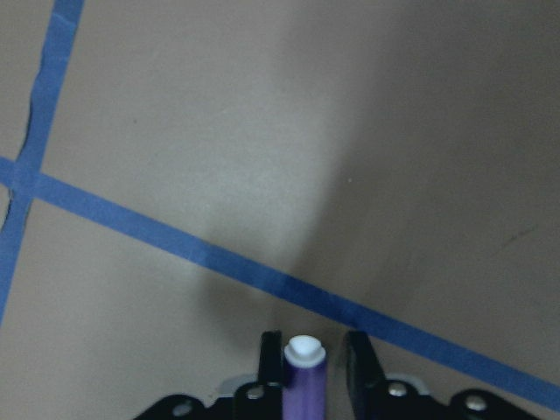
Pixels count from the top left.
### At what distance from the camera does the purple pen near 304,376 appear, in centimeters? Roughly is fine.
15cm

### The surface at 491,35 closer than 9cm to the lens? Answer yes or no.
no

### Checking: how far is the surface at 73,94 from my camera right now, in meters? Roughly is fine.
0.14m

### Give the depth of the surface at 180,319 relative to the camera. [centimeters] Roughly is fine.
16cm

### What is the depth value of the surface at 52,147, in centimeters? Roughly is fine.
15cm

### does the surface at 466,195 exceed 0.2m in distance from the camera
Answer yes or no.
no

